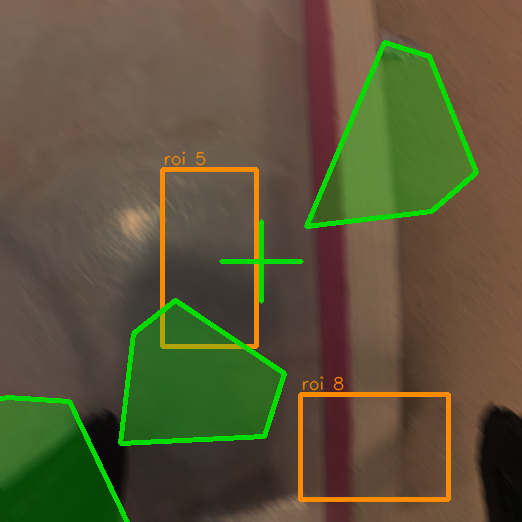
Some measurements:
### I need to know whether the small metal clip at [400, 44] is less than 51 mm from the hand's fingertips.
no

